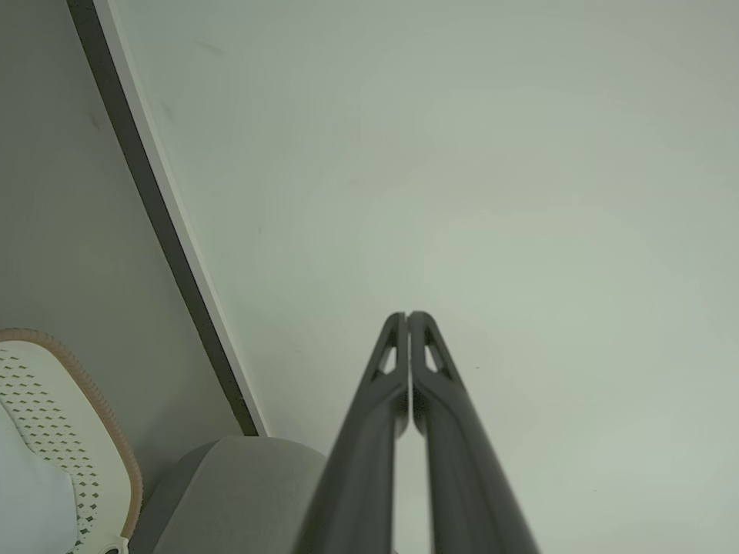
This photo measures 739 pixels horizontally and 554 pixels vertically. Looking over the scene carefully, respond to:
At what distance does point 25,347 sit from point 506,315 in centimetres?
68.8

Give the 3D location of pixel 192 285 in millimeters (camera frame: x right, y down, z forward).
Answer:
(-347, 18, 766)

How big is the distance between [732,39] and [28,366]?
3.051 feet

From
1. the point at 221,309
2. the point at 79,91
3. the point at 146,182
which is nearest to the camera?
the point at 79,91

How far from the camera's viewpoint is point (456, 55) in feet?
1.72

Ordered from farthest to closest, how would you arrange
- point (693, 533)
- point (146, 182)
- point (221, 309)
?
1. point (693, 533)
2. point (221, 309)
3. point (146, 182)

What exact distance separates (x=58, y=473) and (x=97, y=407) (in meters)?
0.13

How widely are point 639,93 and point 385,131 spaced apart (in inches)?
14.67

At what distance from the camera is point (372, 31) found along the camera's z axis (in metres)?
0.53

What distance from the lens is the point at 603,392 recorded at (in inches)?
30.46

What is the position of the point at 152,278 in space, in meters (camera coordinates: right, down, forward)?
(-0.390, 0.004, 0.704)

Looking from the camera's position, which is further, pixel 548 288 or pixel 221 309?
pixel 221 309

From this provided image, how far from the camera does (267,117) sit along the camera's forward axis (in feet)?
1.97

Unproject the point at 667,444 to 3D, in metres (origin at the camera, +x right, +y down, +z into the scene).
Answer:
(0.723, 0.407, 0.821)

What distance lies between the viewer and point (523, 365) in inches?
30.17

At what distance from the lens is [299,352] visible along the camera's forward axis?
0.82 metres

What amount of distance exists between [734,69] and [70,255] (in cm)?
97.1

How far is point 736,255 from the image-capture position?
596mm

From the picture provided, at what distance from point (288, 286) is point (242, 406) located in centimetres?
38.0

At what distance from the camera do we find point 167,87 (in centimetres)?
59.8

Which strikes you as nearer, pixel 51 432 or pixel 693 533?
pixel 51 432

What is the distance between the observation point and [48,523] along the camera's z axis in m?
0.43

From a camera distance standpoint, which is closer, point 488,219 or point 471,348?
point 488,219
